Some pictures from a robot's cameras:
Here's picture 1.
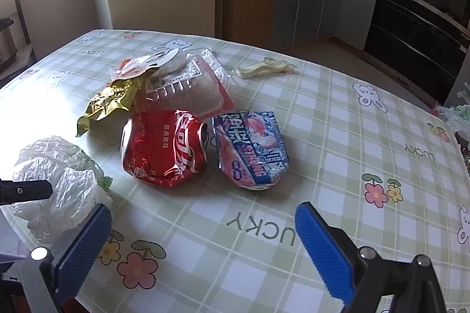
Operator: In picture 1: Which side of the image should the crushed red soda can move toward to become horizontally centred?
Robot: right
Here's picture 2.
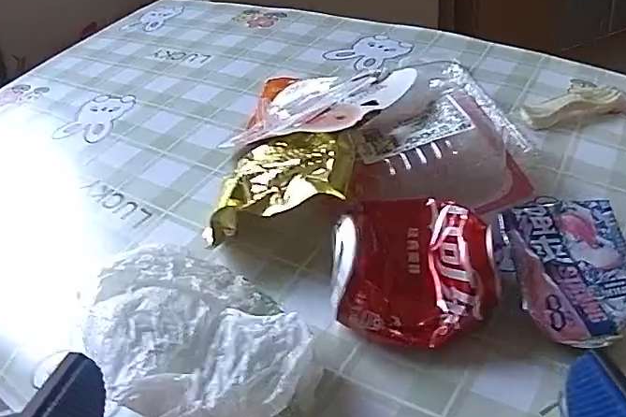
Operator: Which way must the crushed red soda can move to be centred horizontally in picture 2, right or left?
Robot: left
